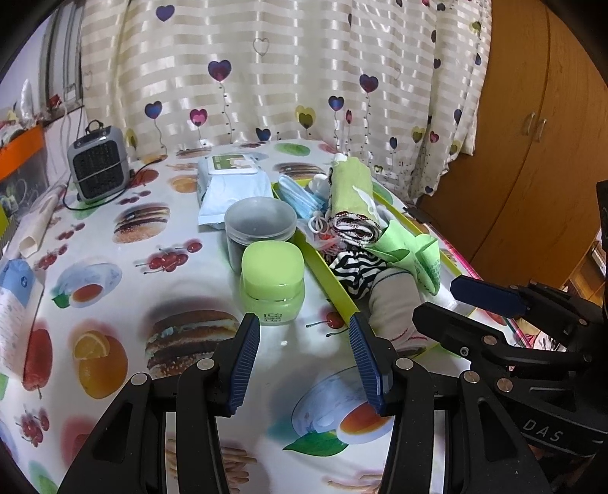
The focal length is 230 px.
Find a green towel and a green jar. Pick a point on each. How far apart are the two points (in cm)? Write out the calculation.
Green towel: at (406, 251), depth ≈ 18.7 cm
Green jar: at (273, 265), depth ≈ 17.1 cm
Difference in the image plane ≈ 11.1 cm
Depth difference = 18.7 - 17.1 = 1.6 cm
Distance = √(difference in the image plane² + depth difference²) = √(11.1² + 1.6²) = 11.2 cm
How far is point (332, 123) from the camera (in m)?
0.597
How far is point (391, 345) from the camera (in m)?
0.089
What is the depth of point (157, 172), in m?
0.399
